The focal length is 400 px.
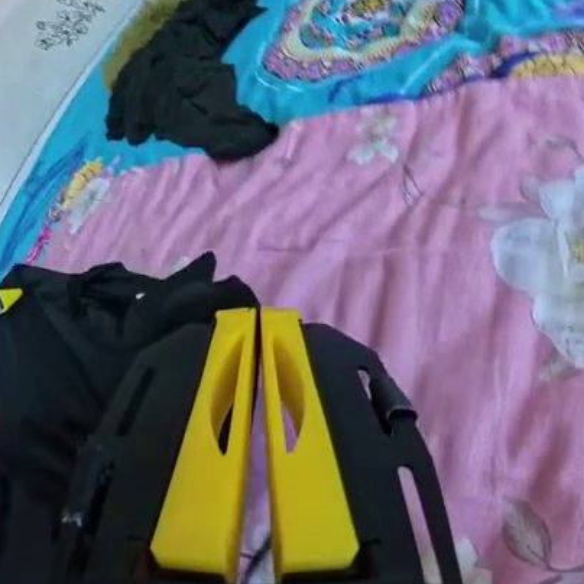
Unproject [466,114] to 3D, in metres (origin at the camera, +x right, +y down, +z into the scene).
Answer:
(0.142, -0.142, 0.299)

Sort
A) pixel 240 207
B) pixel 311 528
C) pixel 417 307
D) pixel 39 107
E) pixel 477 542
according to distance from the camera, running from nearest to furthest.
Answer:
pixel 311 528, pixel 477 542, pixel 417 307, pixel 240 207, pixel 39 107

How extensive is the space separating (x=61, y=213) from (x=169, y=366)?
0.86 metres

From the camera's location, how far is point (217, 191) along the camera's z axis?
44.1cm

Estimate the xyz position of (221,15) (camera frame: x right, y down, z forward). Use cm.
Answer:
(-12.6, -54.3, 68.8)

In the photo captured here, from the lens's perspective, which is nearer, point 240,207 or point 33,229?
point 240,207

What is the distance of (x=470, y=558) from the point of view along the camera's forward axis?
174mm

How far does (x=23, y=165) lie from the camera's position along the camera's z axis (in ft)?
3.70

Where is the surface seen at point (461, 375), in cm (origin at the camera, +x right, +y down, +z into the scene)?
(9.7, 4.6, 21.9)

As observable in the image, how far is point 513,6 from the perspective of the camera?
318mm

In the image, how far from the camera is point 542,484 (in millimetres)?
170

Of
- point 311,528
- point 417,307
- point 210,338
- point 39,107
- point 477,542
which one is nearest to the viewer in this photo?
point 311,528

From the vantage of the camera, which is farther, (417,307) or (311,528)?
(417,307)

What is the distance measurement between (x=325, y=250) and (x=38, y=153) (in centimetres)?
128.4

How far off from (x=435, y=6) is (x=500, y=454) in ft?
1.48

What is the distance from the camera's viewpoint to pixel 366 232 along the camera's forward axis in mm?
299

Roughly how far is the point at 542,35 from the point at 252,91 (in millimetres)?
362

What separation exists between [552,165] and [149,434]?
281mm

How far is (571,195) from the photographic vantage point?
219mm

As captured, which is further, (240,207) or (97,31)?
(97,31)

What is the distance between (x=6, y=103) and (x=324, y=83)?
3.998 ft

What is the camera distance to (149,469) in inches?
2.66

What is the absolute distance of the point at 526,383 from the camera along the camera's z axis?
0.20 metres
